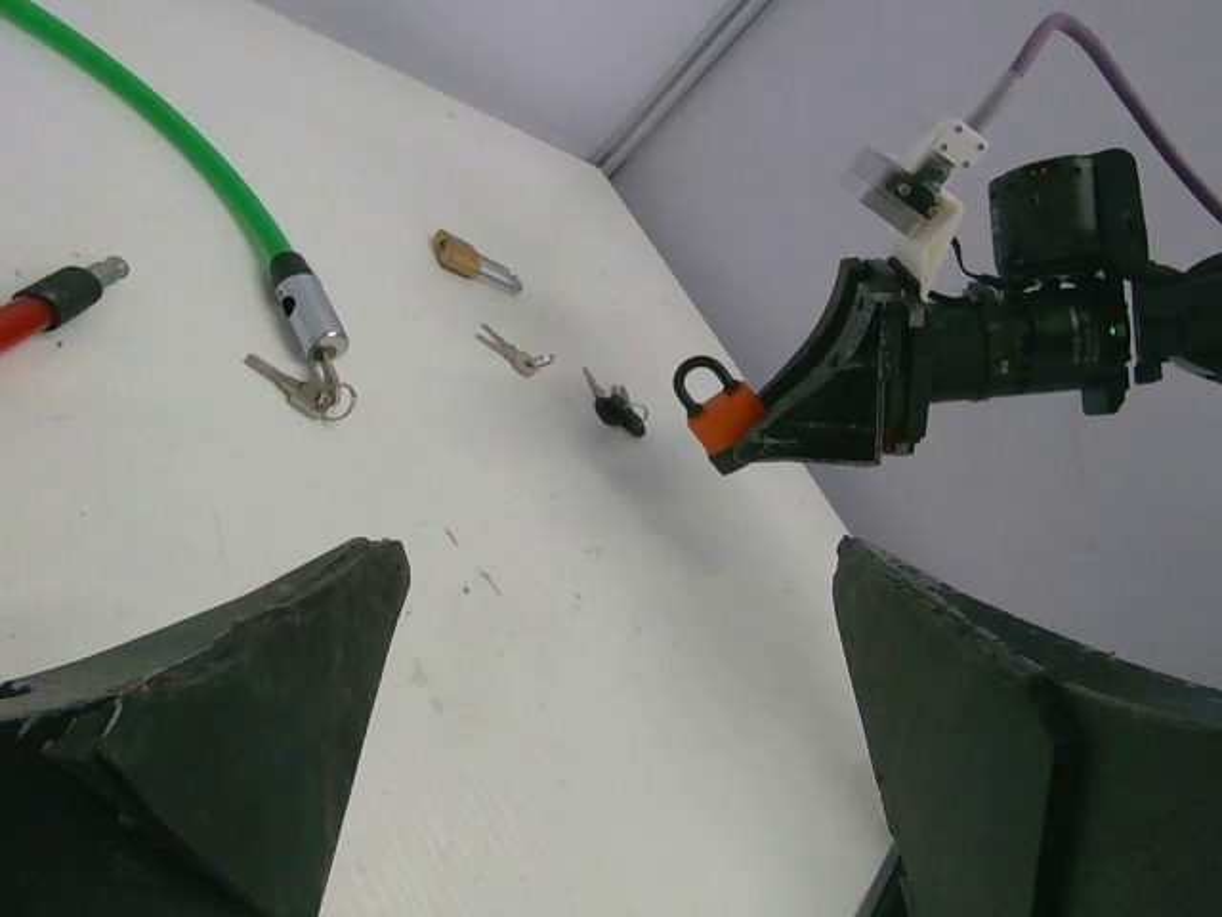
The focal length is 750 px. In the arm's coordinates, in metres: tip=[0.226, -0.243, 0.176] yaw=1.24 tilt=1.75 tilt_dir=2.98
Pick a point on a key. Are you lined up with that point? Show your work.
Key: pixel (308, 396)
Spot straight below the gripper: (253, 840)
Offset right in the image ≈ -0.055 m (as if seen from straight overhead; perspective puts the point's pixel right of the landing spot)
Offset up in the image ≈ 0.177 m
Image right, in the arm's axes = (cos(yaw), sin(yaw)) = (cos(1.24), sin(1.24)) = (0.325, 0.946)
Image up, in the arm's axes = (-sin(yaw), cos(yaw)) = (-0.946, 0.325)
Move = offset right × image right + offset up × image up = -0.055 × (0.325, 0.946) + 0.177 × (-0.946, 0.325) = (-0.185, 0.005) m
Target = tip + move = (0.226, -0.243) + (-0.185, 0.005) = (0.041, -0.238) m
Length of the move = √((-0.185)² + 0.005²) = 0.185 m
Lined up (within 0.02 m)? 0.185 ≥ 0.02, so no
